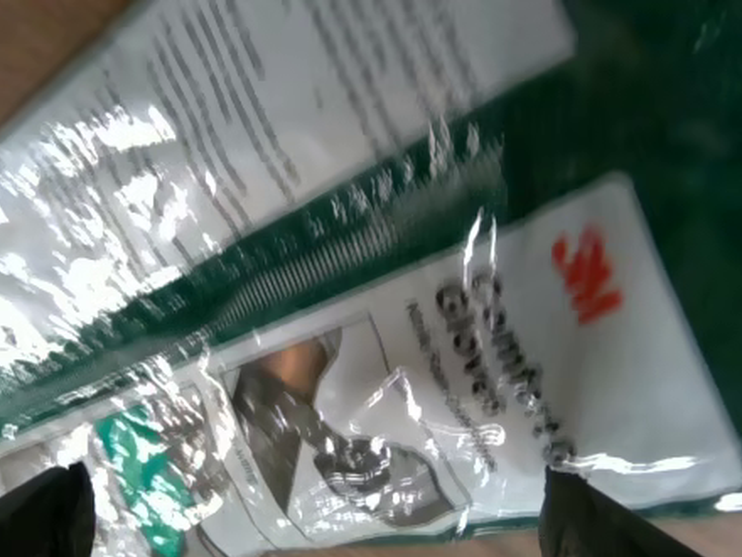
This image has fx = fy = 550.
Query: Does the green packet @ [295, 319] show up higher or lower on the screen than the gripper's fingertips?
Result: higher
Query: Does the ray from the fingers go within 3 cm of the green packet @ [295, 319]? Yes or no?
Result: yes
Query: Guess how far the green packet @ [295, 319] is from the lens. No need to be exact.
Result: around 13 cm
